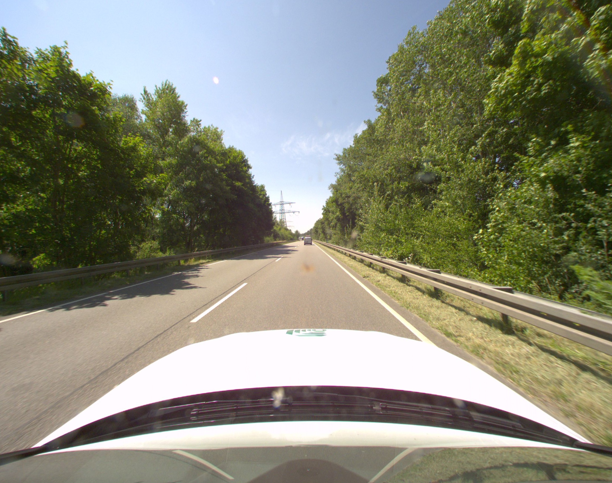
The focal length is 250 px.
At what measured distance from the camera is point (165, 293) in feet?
23.8

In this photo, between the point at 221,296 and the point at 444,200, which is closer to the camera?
the point at 221,296

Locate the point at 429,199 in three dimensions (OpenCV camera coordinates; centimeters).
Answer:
(753, -253, 1522)

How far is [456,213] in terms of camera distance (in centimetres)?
1090

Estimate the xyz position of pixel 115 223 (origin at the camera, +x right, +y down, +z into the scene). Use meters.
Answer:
(-9.78, -0.92, 12.57)

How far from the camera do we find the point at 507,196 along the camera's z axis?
8.35 metres

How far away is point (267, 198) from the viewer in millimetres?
48116

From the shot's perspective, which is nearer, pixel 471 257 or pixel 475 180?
pixel 471 257

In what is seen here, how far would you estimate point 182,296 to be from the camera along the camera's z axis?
22.1 ft

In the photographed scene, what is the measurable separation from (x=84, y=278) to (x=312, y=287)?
291 inches

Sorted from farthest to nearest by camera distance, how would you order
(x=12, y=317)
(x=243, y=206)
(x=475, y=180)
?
1. (x=243, y=206)
2. (x=475, y=180)
3. (x=12, y=317)

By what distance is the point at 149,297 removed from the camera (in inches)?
261

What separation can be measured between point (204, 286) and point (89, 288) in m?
3.54

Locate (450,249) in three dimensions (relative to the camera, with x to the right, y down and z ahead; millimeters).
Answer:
(5641, 304, 9836)

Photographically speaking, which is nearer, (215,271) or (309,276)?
(309,276)

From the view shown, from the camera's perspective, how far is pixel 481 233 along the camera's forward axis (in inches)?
342

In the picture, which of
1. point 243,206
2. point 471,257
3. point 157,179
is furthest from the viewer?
point 243,206

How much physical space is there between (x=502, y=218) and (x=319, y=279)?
5.82 m

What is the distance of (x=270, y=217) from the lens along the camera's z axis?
45.8m

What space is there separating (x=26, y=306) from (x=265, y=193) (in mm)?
43116

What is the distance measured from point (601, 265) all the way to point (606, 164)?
3.03m

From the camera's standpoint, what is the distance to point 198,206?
24512mm

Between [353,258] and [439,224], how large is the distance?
619cm
